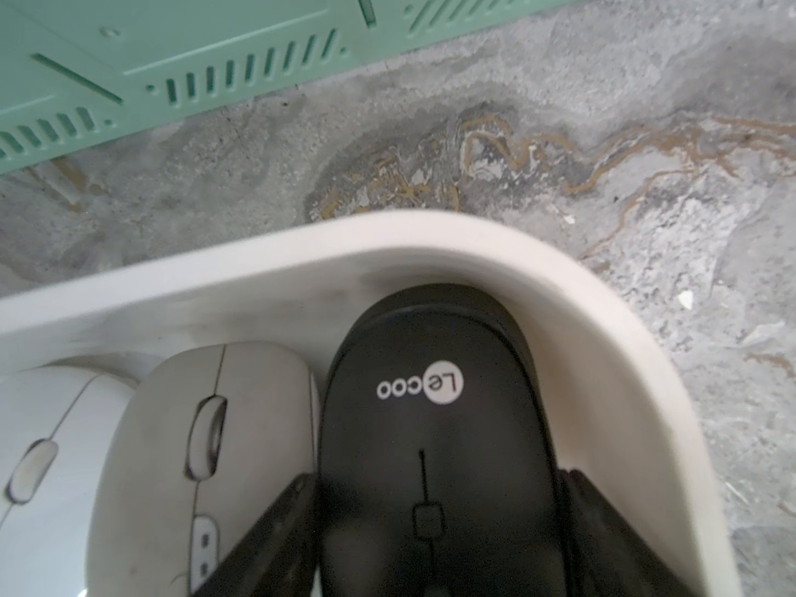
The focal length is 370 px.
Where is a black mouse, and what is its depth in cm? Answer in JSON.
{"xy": [442, 497], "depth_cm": 7.8}
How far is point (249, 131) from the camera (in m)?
0.12
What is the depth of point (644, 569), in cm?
6.1
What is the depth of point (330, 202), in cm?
12.3
